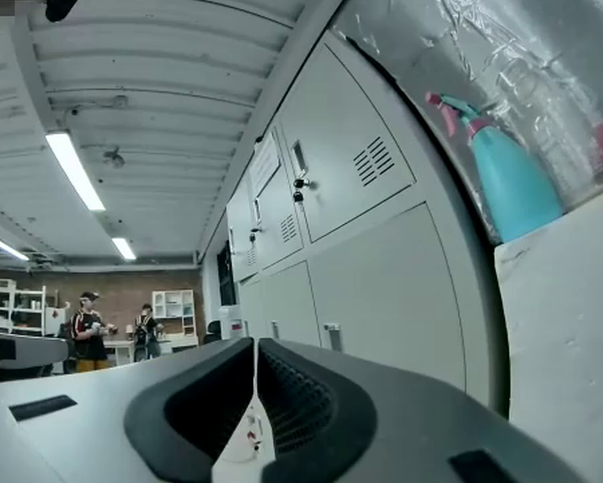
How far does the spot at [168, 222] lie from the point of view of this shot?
~119 inches.
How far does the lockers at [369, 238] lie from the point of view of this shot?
~14 inches.
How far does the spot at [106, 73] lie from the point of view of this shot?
~30 inches.
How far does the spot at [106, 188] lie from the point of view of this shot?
~71 inches.
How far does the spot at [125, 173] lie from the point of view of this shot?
~68 inches.
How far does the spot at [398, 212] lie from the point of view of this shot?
~12 inches.
